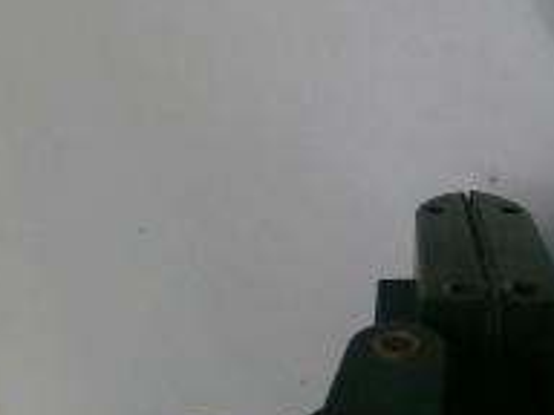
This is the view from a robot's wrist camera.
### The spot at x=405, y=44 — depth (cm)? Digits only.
12.7

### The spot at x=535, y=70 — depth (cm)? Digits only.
11.5

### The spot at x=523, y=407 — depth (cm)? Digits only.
7.0

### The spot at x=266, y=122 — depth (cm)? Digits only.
13.8

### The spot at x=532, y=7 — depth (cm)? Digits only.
11.7

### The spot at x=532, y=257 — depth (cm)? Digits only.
7.5

